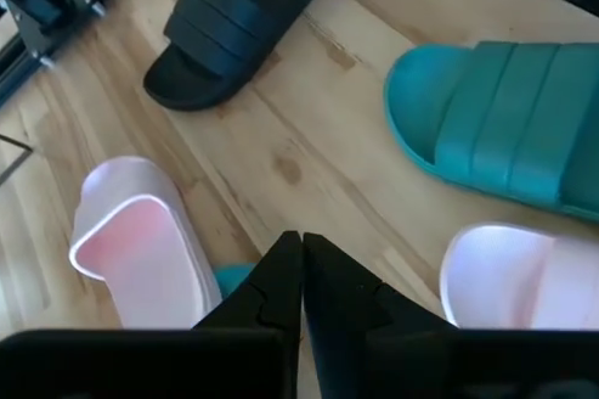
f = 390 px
viewer distance to the wide strap at (529, 84) - 23.6cm.
closer to camera (the green slide at (518, 119) vs the pale pink rubber slide at (137, 251)) - The green slide.
the wide strap at (529, 84) aperture needed - 7.4cm.
